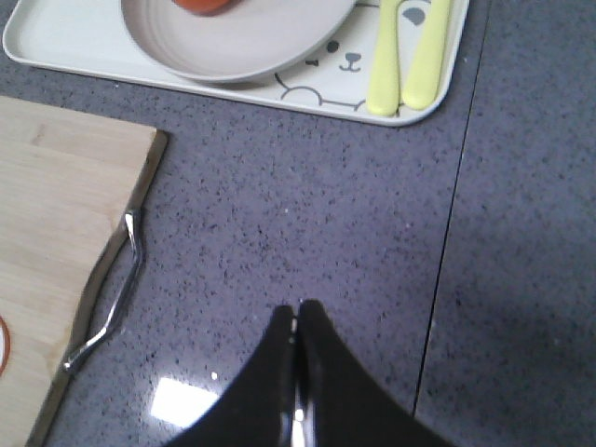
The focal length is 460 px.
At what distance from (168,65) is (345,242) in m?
0.187

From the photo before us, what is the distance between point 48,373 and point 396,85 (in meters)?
0.298

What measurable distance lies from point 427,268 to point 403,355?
5.5 centimetres

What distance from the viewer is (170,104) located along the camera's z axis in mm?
364

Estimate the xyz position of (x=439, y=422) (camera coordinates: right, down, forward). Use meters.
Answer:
(0.080, 0.117, 0.259)

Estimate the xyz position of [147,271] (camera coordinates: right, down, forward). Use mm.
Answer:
(-103, 41, 322)

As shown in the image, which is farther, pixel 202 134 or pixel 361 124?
pixel 202 134

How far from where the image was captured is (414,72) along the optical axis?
0.320 metres

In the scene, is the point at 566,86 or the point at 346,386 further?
the point at 566,86

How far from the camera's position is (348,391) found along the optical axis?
0.075 meters

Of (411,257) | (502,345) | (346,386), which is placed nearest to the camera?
(346,386)

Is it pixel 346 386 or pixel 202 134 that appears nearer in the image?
pixel 346 386

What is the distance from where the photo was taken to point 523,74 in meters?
0.314

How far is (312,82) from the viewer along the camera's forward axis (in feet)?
1.122

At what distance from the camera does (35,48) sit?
0.405 meters

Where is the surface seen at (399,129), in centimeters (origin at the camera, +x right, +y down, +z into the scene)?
(7.3, -5.8, 31.9)

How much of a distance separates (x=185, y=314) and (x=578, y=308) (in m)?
0.239

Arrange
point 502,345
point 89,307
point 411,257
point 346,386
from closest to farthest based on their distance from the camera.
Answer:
point 346,386 → point 502,345 → point 411,257 → point 89,307

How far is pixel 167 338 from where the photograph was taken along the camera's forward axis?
30.4 cm

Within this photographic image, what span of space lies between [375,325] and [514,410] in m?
0.086

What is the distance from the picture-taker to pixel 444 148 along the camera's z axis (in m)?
0.309

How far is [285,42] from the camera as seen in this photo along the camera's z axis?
35.8 centimetres

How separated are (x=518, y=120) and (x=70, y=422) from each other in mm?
352
